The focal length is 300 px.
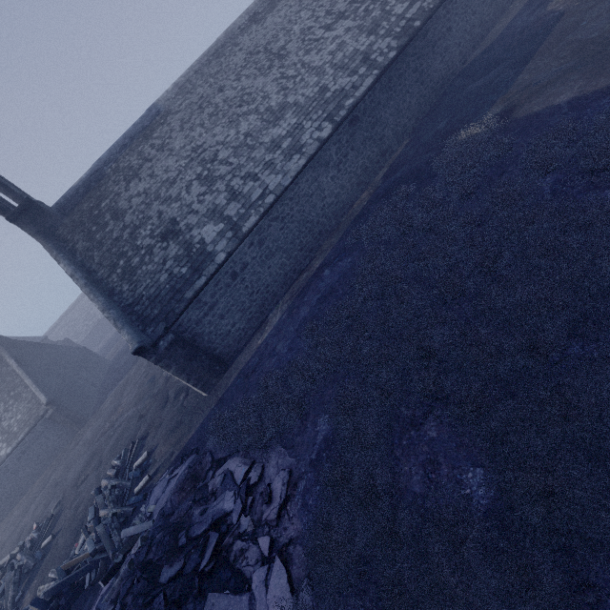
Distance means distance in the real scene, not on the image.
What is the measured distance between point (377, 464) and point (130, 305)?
34.9 feet

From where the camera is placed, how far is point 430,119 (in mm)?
13773

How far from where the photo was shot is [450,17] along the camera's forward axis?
14273 mm

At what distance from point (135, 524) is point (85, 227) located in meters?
11.8

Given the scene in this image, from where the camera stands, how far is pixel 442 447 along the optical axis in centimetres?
486

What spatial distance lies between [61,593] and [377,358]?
13077 mm

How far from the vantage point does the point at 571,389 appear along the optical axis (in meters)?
3.91

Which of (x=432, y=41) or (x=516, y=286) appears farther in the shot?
(x=432, y=41)

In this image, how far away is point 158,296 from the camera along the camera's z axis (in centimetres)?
1158

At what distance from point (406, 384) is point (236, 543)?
4.77m

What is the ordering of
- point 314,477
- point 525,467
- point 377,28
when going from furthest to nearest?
point 377,28 > point 314,477 > point 525,467

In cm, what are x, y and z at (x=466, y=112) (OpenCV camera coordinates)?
(617, -733, 1165)

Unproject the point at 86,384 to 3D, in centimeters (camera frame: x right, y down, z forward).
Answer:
(-2108, 767, 2939)

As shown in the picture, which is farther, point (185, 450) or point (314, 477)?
point (185, 450)

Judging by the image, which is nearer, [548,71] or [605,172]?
[605,172]

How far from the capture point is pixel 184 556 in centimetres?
664

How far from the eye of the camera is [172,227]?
1248cm

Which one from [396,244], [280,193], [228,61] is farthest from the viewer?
[228,61]

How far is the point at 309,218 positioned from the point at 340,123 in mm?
4082

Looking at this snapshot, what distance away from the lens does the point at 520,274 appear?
17.9 feet

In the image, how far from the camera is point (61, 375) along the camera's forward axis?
2791 cm

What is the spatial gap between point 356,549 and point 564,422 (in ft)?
10.8

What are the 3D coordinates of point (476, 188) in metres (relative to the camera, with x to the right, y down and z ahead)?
(4.70, -3.21, 8.38)
